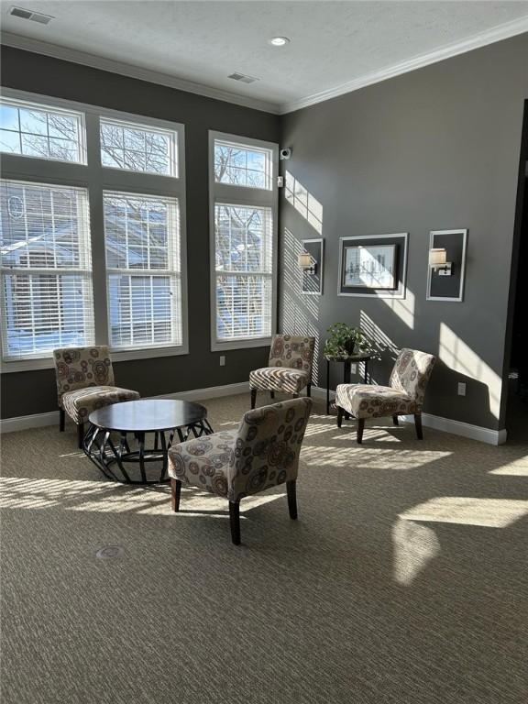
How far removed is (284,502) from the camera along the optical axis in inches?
140

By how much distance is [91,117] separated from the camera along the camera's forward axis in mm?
5172

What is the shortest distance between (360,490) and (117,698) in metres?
2.23

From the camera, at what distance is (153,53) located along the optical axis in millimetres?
4980

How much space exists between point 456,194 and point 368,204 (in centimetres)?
106

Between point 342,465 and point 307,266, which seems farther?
point 307,266

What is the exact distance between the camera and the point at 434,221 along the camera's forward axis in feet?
16.7

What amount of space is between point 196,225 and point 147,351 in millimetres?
1553

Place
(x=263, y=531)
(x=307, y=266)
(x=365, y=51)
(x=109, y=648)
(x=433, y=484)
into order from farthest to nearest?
1. (x=307, y=266)
2. (x=365, y=51)
3. (x=433, y=484)
4. (x=263, y=531)
5. (x=109, y=648)

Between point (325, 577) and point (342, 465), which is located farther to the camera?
point (342, 465)

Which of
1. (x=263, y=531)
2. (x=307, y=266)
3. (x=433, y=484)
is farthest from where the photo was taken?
(x=307, y=266)

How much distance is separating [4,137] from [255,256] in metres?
3.05

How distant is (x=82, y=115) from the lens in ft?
16.8

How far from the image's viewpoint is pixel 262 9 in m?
4.06

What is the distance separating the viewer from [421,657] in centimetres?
214

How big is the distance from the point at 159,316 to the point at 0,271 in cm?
169

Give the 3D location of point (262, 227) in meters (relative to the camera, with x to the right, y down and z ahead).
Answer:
(-0.02, -1.58, 6.72)

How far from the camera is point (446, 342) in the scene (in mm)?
5066

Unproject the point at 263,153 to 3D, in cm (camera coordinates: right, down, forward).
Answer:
(-1, -250, 664)

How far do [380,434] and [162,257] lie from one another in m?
3.02

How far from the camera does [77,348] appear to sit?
5059 millimetres

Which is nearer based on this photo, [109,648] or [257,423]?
[109,648]

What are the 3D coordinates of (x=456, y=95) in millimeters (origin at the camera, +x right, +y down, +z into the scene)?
(1752, -2337, 4809)
